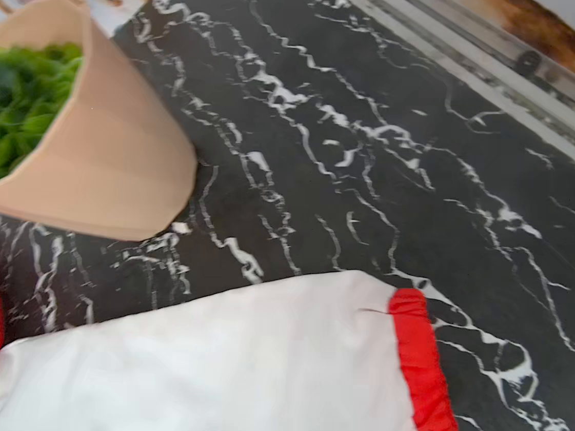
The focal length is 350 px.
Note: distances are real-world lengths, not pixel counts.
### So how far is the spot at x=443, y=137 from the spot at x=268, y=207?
5.5 inches

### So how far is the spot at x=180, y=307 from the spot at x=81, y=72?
6.1 inches

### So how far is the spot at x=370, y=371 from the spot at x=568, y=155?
7.0 inches

